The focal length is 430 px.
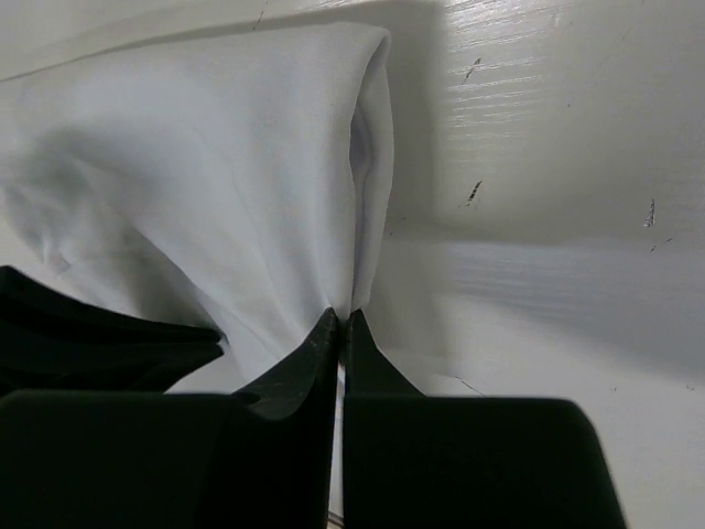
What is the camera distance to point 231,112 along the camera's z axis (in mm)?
150

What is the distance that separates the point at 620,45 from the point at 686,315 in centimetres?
7.7

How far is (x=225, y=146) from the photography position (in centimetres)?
16.2

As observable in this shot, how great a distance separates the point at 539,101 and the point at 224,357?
0.258 m

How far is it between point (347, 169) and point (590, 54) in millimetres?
69

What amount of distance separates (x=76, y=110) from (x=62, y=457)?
0.213m

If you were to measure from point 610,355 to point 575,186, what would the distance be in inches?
2.49

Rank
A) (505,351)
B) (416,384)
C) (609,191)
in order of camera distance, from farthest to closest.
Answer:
(416,384)
(505,351)
(609,191)

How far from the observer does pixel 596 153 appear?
0.355 feet

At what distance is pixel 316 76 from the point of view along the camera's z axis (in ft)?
0.405

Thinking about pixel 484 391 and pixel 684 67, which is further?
pixel 484 391

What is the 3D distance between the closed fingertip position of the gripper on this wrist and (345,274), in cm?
1.5

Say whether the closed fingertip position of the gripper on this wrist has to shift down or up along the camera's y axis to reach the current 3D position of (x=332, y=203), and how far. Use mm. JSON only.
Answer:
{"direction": "up", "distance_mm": 37}

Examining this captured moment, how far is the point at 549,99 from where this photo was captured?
106 mm

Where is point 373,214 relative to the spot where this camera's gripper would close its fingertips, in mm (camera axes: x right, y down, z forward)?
(10, -34, -7)

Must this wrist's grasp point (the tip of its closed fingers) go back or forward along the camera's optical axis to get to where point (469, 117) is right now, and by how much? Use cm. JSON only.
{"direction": "back", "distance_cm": 3.0}

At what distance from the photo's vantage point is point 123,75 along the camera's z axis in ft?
0.558

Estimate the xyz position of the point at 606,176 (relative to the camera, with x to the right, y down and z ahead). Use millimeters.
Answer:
(63, -22, 110)

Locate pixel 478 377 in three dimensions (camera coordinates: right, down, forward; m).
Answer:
(0.049, 0.049, 0.183)

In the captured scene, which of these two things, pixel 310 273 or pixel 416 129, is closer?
pixel 416 129

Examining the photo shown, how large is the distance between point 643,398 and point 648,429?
1.6cm

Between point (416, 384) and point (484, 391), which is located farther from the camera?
point (416, 384)

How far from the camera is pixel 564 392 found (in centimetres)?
16.3

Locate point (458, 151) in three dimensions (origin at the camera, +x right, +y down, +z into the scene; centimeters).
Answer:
(2.8, -3.2, 12.7)

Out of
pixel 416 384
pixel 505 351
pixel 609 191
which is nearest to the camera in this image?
pixel 609 191

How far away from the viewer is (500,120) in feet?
0.378

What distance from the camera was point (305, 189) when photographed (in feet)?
0.477
